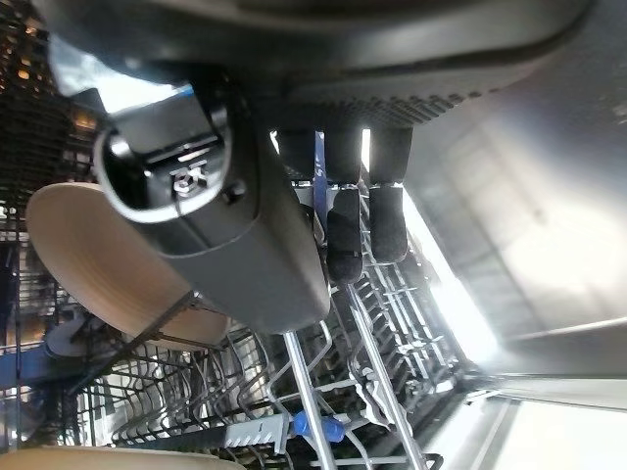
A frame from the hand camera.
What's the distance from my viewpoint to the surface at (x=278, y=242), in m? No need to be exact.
0.06m.
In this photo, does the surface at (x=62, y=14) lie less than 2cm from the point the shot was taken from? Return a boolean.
False
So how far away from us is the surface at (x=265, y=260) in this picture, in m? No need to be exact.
0.06m.
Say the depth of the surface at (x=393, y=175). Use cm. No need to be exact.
12cm.
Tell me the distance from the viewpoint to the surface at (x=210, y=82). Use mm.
47mm.
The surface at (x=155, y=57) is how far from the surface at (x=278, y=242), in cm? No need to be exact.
4cm.
